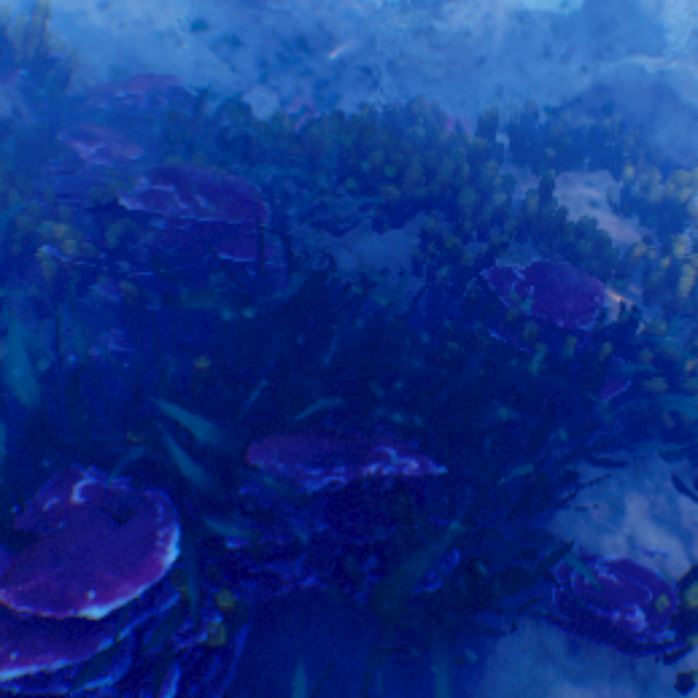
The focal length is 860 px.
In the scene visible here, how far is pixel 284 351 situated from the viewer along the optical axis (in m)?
5.73

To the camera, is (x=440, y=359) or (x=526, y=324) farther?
(x=526, y=324)

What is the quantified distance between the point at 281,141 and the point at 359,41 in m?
9.22

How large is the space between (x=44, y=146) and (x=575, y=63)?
10.4 meters

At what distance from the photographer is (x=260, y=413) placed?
590 centimetres

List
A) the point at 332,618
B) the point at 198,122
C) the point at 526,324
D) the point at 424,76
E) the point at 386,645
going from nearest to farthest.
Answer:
1. the point at 386,645
2. the point at 332,618
3. the point at 526,324
4. the point at 198,122
5. the point at 424,76

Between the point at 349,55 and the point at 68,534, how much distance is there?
46.2 feet

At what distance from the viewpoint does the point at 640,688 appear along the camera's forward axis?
5.44m

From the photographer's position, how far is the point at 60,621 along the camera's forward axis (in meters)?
4.75

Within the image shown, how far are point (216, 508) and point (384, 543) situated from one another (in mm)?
1016

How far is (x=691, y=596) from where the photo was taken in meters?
5.43

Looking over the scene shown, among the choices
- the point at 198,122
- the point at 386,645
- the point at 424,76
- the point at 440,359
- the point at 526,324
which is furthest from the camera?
the point at 424,76

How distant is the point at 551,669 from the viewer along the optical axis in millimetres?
5433

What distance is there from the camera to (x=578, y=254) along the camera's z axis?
8170 mm

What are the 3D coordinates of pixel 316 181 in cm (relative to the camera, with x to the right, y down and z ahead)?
(-27, -171, 878)

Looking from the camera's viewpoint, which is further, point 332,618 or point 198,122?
point 198,122

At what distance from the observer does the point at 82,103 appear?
9.85 metres

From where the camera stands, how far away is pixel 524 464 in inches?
212

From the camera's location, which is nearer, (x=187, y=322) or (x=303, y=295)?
(x=303, y=295)

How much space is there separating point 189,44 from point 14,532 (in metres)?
14.5

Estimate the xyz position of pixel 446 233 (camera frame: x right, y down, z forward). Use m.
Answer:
(1.03, -1.21, 8.76)

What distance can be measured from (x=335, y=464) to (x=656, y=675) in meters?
2.56

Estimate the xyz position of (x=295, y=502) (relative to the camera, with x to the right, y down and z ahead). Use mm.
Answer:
(-260, 862, 5244)
